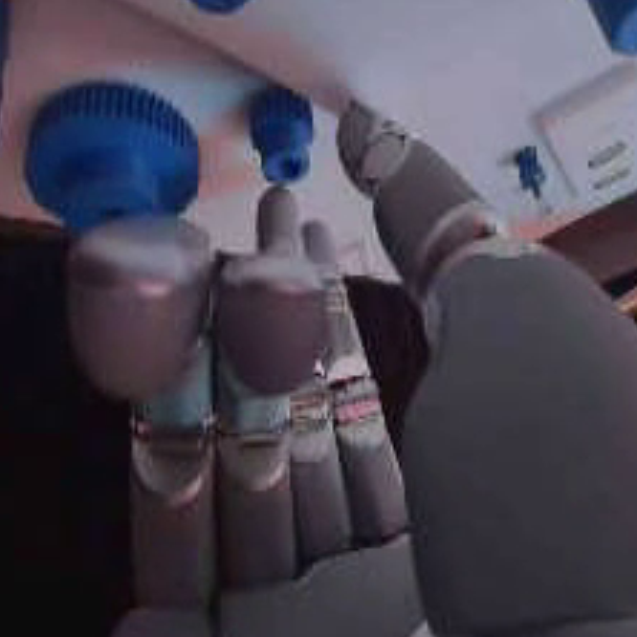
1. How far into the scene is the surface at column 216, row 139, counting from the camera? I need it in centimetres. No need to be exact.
It's 13 cm away.
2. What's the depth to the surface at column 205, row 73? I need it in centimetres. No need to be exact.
That's 10 cm.
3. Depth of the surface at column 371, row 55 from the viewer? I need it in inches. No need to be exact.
4 in or so.
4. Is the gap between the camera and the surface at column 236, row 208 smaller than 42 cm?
Yep
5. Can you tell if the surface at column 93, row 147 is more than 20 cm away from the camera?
Nope
